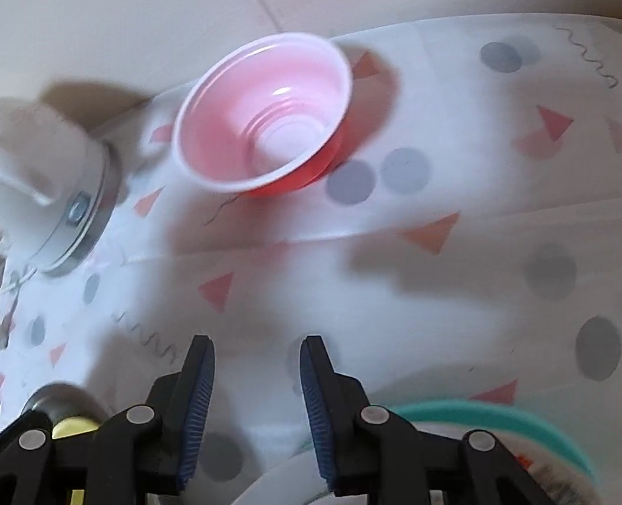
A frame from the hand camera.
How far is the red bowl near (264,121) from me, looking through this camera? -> approximately 9.9 inches
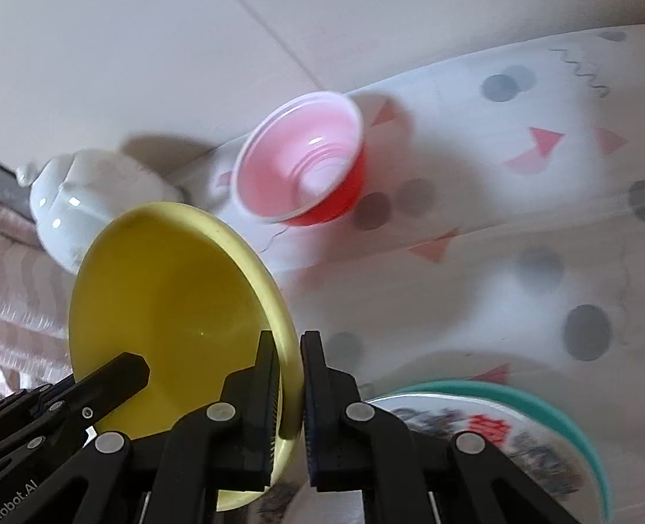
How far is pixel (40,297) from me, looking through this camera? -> approximately 18.7 inches
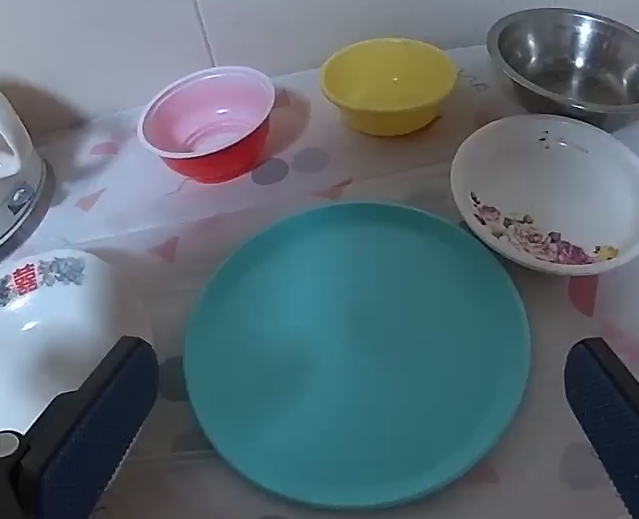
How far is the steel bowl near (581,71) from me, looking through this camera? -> approximately 16.2 inches
